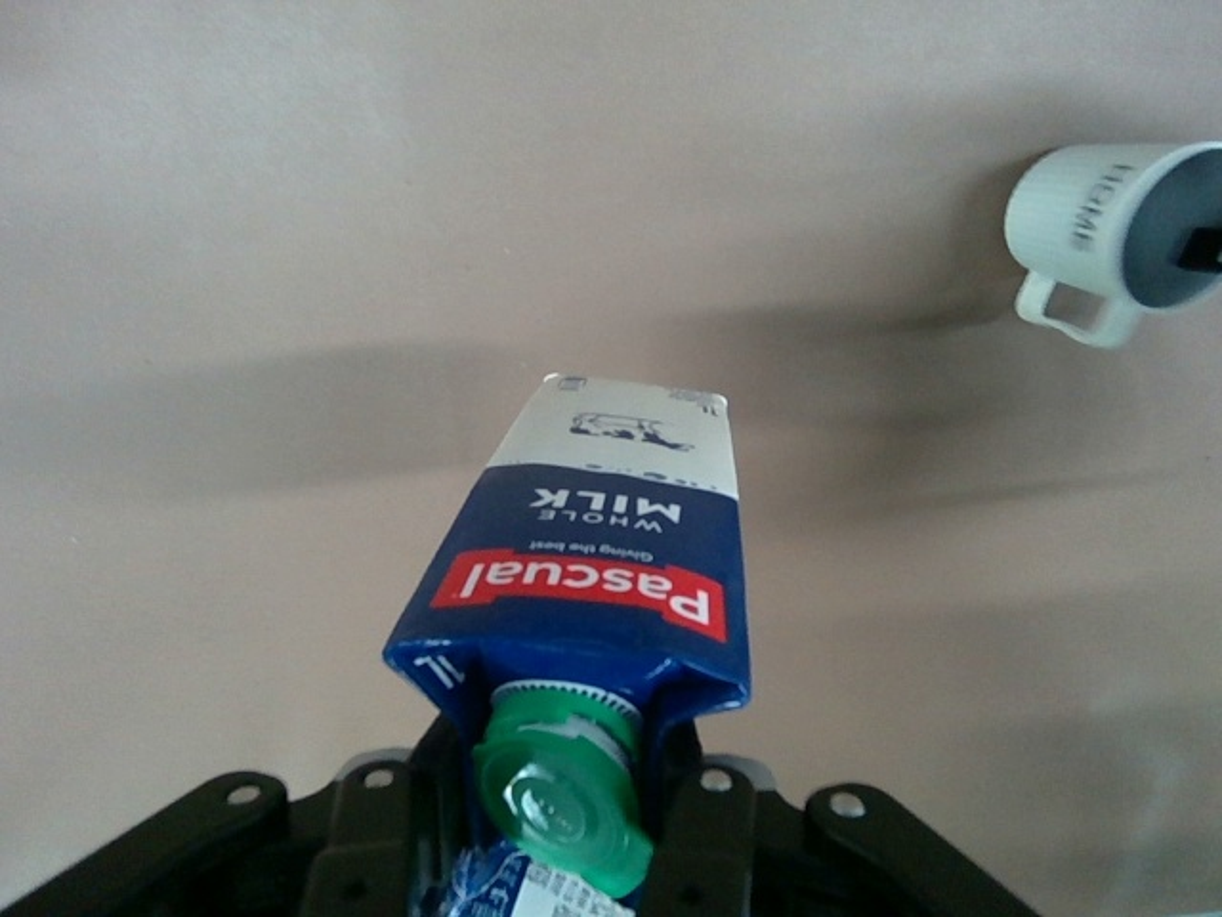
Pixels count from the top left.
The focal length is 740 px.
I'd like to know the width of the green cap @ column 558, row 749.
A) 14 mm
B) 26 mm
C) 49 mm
B) 26 mm
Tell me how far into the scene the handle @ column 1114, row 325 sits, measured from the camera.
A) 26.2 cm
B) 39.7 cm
B) 39.7 cm
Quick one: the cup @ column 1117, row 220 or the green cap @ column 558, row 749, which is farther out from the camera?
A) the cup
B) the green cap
A) the cup
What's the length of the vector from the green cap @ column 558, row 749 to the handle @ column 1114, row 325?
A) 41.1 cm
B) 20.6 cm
A) 41.1 cm
